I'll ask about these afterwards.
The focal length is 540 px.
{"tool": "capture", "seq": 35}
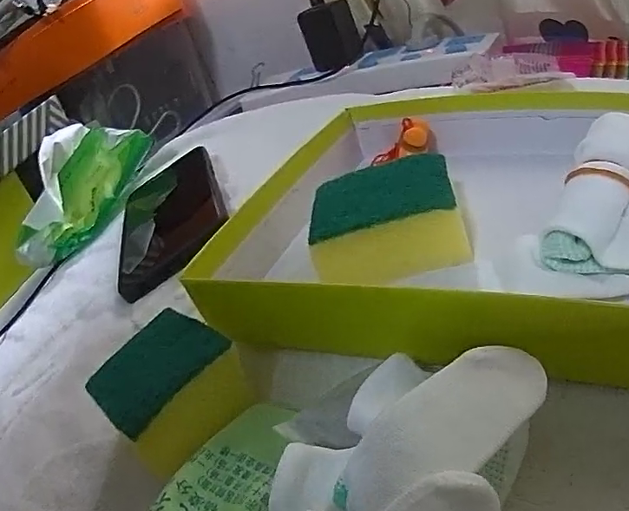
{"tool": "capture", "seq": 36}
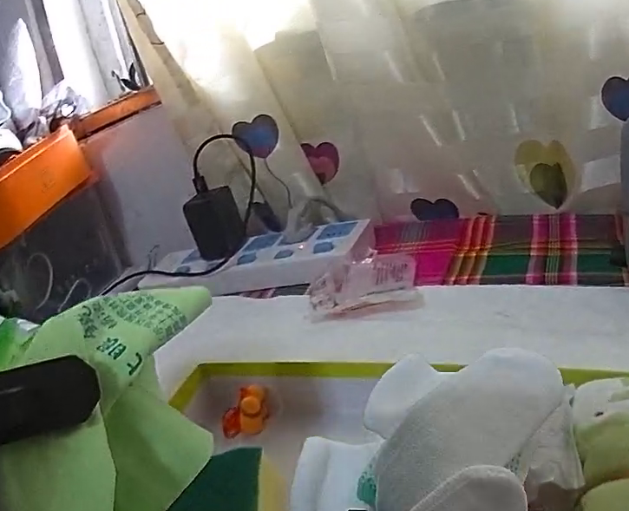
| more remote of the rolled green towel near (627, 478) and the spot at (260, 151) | the spot at (260, 151) |
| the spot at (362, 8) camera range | 427 mm |
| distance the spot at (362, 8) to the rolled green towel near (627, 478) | 410 mm |
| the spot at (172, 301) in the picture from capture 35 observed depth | 275 mm |
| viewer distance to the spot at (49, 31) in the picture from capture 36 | 637 mm |
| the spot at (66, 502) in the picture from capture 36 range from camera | 116 mm |
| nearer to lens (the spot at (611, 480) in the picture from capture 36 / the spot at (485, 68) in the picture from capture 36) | the spot at (611, 480) in the picture from capture 36 |
